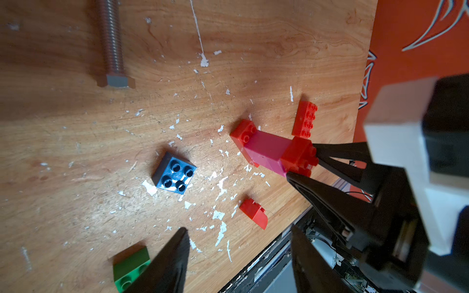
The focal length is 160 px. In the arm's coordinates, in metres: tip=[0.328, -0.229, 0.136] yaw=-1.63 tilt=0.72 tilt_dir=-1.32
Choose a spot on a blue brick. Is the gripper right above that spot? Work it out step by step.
Blue brick: at (173, 175)
Spot straight below the gripper: (174, 174)
Gap right in the image ~ -0.002 m
Gap up in the image ~ -0.001 m
Image right, in the arm's axes = (cos(yaw), sin(yaw)) = (cos(-1.63), sin(-1.63)) = (-0.059, -0.998)
Image up, in the arm's axes = (-sin(yaw), cos(yaw)) = (0.998, -0.059)
Move = gap right * image right + gap up * image up = -0.002 * (-0.059, -0.998) + (-0.001) * (0.998, -0.059) = (-0.001, 0.002) m
Target = tip + move = (0.328, -0.229) + (-0.001, 0.002) = (0.327, -0.227) m
Distance to move = sqrt((-0.001)**2 + 0.002**2) = 0.002 m
Lined up (within 0.02 m)? 0.002 < 0.02, so yes
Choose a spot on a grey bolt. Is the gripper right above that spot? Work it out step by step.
Grey bolt: at (116, 79)
Spot straight below the gripper: (174, 174)
Gap right in the image ~ -0.036 m
Gap up in the image ~ 0.083 m
Image right, in the arm's axes = (cos(yaw), sin(yaw)) = (cos(-1.63), sin(-1.63)) = (-0.059, -0.998)
Image up, in the arm's axes = (-sin(yaw), cos(yaw)) = (0.998, -0.059)
Move = gap right * image right + gap up * image up = -0.036 * (-0.059, -0.998) + 0.083 * (0.998, -0.059) = (0.085, 0.031) m
Target = tip + move = (0.328, -0.229) + (0.085, 0.031) = (0.413, -0.198) m
Distance to move = sqrt(0.085**2 + 0.031**2) = 0.090 m
Lined up (within 0.02 m)? 0.090 >= 0.02, so no
